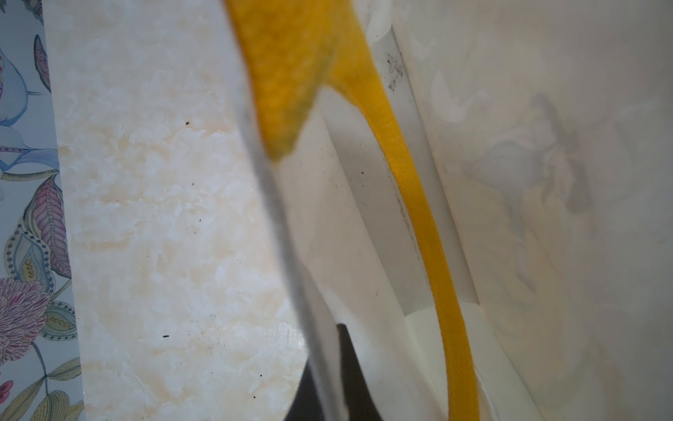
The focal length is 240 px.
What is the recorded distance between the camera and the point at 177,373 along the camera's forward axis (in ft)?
0.927

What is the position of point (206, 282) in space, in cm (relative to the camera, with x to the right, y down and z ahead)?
(-14.6, 8.4, 27.2)

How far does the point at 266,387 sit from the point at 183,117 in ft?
0.993

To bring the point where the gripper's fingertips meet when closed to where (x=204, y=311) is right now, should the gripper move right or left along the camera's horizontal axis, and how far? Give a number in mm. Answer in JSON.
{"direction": "left", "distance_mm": 150}

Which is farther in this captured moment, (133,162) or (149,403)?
(149,403)

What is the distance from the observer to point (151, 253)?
0.274 m

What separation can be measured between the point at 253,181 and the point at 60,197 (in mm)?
293

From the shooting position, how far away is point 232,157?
0.259 m

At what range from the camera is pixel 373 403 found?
2.38 inches

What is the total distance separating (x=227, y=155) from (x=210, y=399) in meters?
0.271

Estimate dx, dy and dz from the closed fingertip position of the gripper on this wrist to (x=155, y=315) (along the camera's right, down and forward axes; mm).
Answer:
(-211, 72, 184)

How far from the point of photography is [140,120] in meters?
0.264

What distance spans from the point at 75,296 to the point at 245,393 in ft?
0.766

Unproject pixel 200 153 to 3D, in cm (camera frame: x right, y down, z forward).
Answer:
(-14.7, -5.4, 26.2)

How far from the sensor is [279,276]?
0.868 feet

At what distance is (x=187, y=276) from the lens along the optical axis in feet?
0.895

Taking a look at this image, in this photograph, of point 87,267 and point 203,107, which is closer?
point 203,107

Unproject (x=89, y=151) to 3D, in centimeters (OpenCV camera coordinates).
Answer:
(-28.0, -5.8, 27.1)

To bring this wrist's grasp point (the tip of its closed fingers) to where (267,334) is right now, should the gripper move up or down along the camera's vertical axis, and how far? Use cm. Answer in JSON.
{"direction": "down", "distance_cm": 8.8}

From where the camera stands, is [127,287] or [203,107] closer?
[203,107]

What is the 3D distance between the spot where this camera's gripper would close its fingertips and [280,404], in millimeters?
253

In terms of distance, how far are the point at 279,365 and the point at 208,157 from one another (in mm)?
235

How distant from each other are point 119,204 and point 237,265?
15.3 centimetres

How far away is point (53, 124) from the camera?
27.2cm

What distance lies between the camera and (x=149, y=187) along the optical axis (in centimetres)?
26.9
